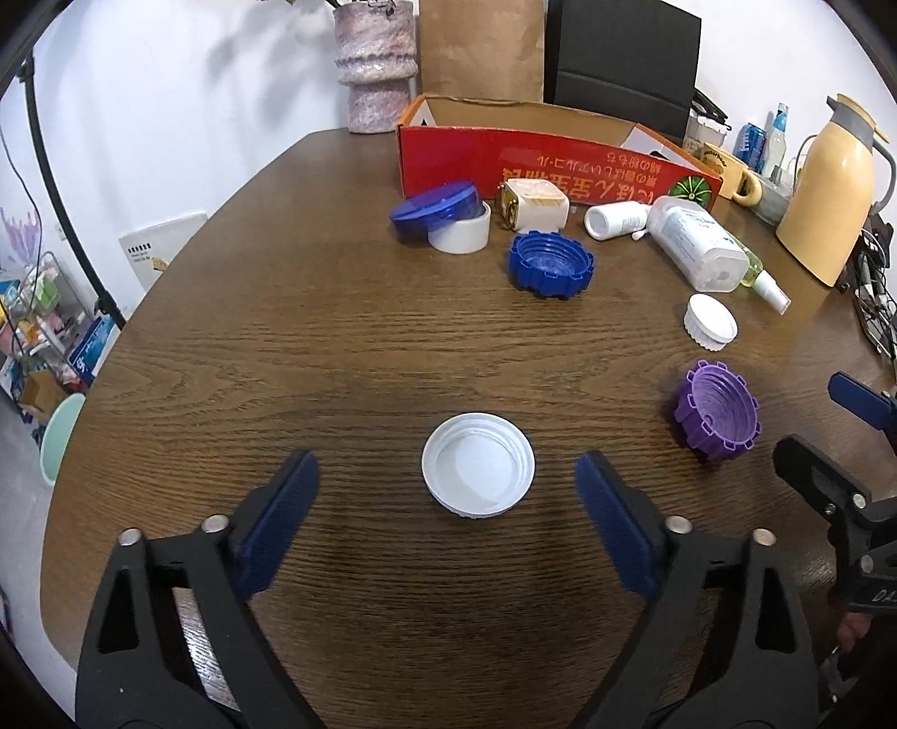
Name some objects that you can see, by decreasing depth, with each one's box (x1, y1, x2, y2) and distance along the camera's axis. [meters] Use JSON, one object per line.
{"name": "red cardboard box", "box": [397, 94, 722, 209], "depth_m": 0.243}
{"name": "small white bottle", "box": [584, 201, 651, 241], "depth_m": 0.236}
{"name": "white tape roll", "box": [428, 201, 491, 255], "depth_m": 0.220}
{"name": "blue round lid", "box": [390, 182, 483, 236], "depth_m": 0.206}
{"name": "blue scalloped cap", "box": [508, 232, 595, 298], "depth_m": 0.204}
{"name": "small white bottle", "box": [647, 196, 750, 293], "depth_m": 0.195}
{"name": "white plastic lid", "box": [683, 294, 738, 352], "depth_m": 0.171}
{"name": "purple plastic cap", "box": [674, 360, 761, 460], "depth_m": 0.144}
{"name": "white plastic lid", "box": [422, 413, 535, 518], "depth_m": 0.121}

